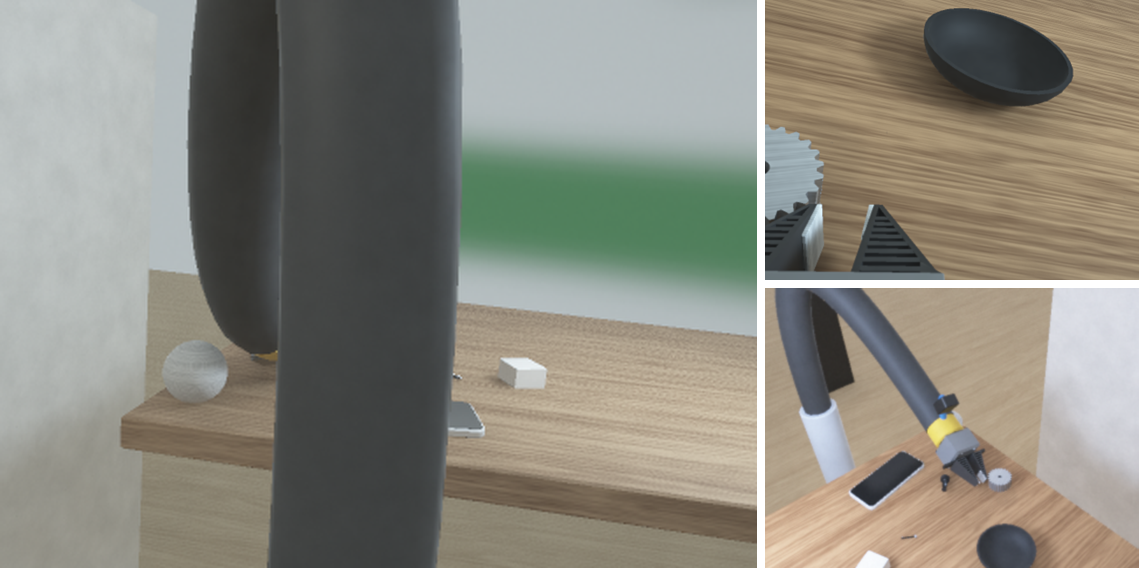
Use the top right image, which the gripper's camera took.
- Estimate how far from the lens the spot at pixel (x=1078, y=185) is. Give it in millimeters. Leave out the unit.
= 221
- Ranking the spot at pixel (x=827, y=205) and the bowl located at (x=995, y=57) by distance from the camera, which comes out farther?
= bowl located at (x=995, y=57)
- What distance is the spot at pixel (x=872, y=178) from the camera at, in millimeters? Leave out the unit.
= 183
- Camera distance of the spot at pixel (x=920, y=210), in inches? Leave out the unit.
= 7.0
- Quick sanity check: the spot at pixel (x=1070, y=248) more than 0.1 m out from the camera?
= Yes
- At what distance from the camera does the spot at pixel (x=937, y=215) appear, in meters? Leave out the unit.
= 0.179
